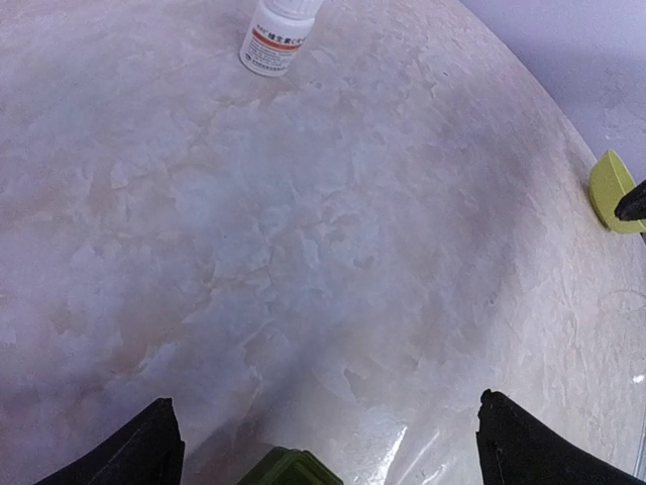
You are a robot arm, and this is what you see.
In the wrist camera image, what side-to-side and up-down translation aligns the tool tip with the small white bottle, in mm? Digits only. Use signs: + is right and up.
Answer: [-23, 119]
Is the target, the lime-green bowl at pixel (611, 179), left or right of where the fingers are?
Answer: right
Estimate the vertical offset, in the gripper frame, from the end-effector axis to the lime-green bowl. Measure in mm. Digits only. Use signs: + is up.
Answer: 16
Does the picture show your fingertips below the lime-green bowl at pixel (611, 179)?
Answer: yes
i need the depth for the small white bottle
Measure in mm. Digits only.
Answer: 156
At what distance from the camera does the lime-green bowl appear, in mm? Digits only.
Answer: 312
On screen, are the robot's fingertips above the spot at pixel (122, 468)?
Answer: yes
